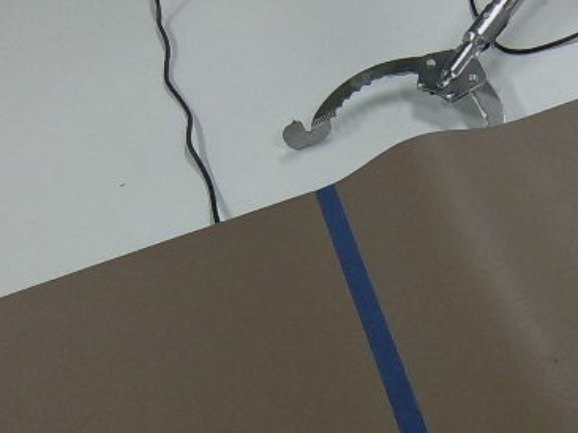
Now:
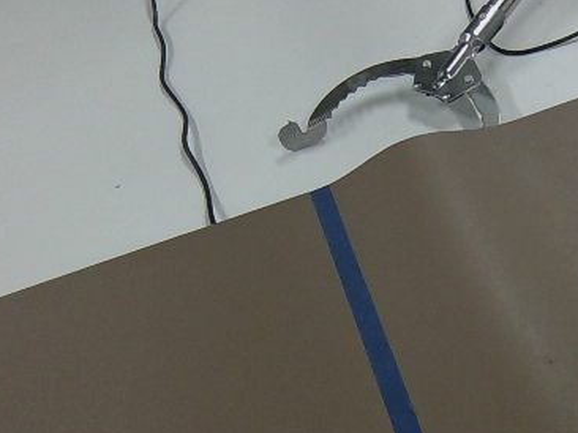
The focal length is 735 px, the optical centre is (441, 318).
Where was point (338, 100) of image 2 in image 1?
[343, 99]
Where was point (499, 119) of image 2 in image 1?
[504, 118]
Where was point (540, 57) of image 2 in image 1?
[544, 56]
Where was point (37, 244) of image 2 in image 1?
[41, 242]
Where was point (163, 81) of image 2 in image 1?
[167, 79]
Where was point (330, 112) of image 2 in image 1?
[335, 111]
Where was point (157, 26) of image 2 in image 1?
[161, 24]
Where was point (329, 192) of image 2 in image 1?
[334, 191]
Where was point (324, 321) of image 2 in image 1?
[329, 320]
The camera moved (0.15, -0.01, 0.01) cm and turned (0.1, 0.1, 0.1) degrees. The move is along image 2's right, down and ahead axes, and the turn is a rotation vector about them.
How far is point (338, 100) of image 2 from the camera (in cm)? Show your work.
Match in image 1: (343, 99)
Lens distortion: small
With the camera's turn undone = (343, 99) rotated by (-0.1, -0.1, -0.1) degrees = (341, 101)
Parallax in x = 341 − 338 = 3 px, too small to triangulate
Estimated depth ≈ 52.4 cm
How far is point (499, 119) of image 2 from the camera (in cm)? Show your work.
Match in image 1: (504, 118)
Lens distortion: small
With the camera's turn undone = (504, 118) rotated by (-0.1, -0.1, -0.1) degrees = (502, 119)
Parallax in x = 502 − 499 = 3 px, too small to triangulate
Estimated depth ≈ 52.1 cm
